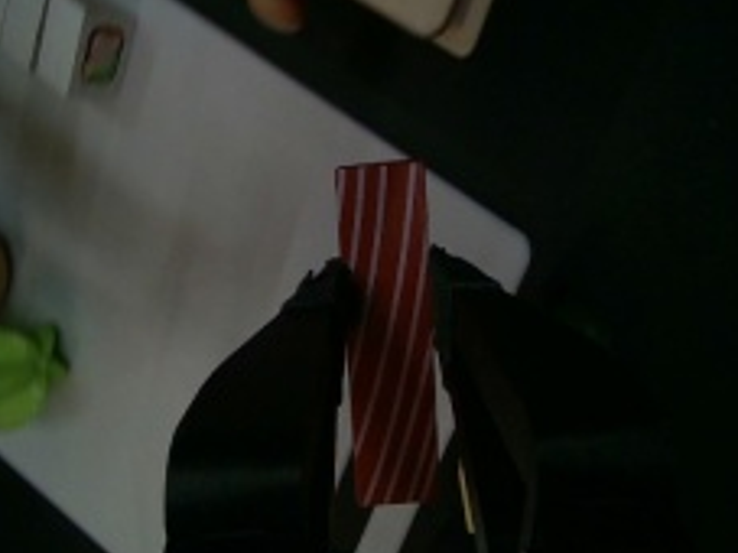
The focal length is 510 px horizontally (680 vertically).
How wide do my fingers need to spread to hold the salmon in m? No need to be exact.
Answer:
0.02
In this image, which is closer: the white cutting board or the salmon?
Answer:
salmon
